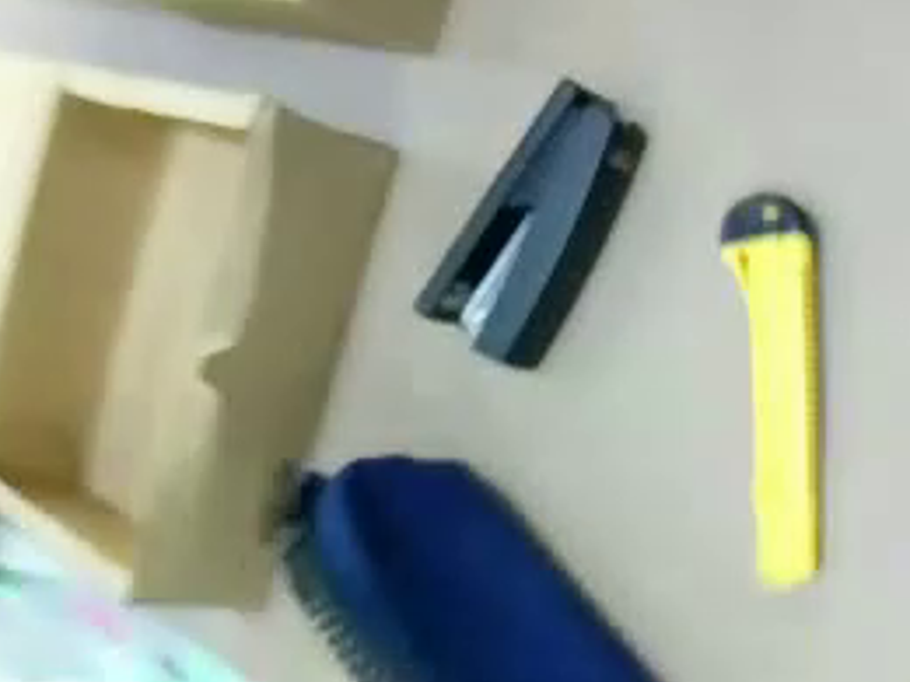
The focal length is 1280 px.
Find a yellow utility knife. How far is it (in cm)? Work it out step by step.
Pixel: (768, 229)
Opposite edges: (763, 193), (807, 579)
Size in the image = sqrt((807 - 763)**2 + (579 - 193)**2) = 388 px
Real size ~ 14.3 cm
Distance = focal length * real size / size in the image = 1280 * 14.3 / 388 = 47.2 cm
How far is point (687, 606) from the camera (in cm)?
48.0
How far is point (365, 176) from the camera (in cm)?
59.5
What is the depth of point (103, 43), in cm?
80.7
